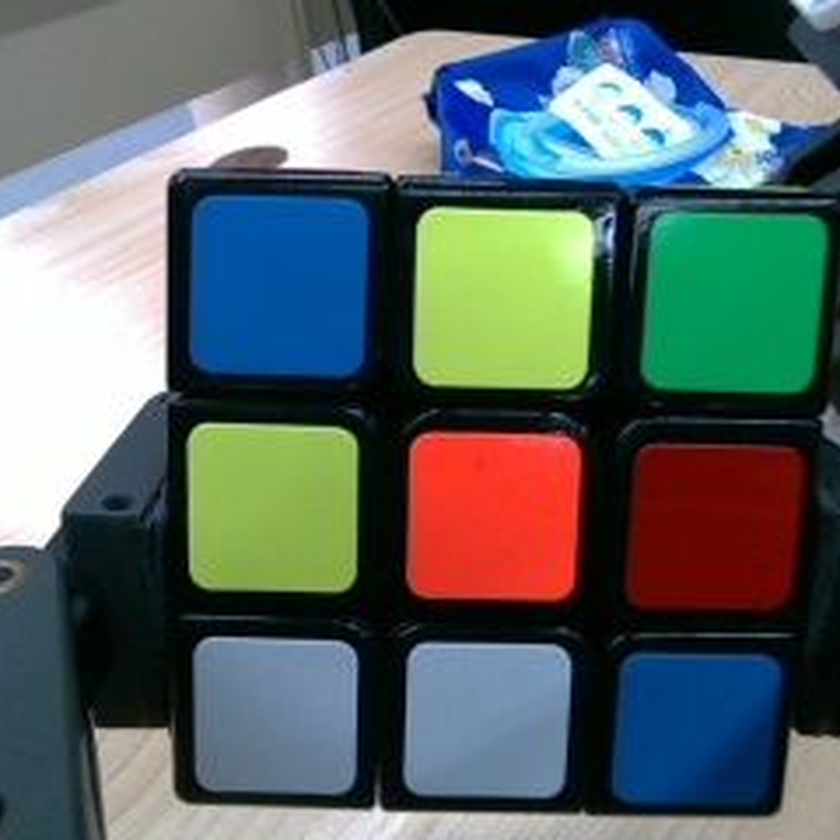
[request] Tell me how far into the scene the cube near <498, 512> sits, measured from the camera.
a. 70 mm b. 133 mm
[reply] a.
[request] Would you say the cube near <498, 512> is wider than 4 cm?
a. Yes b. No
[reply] b.
